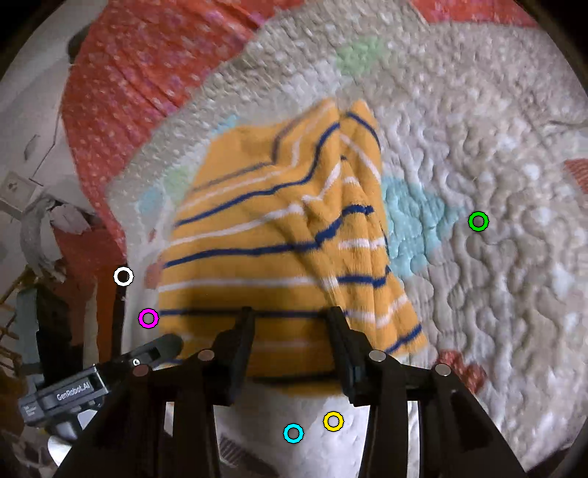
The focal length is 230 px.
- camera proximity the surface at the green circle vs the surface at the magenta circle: The surface at the green circle
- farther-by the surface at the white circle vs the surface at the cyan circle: 49.1 inches
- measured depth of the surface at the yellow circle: 5.0 inches
